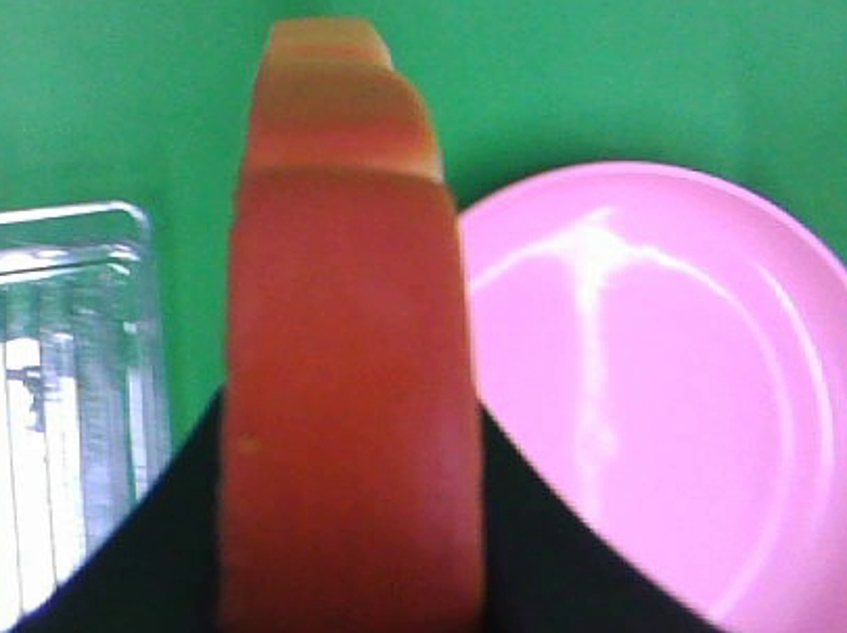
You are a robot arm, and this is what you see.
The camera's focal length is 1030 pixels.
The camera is 14.5 in above the tabletop.
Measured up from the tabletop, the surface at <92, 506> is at 0.0 in.
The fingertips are 9.7 in off the tabletop.
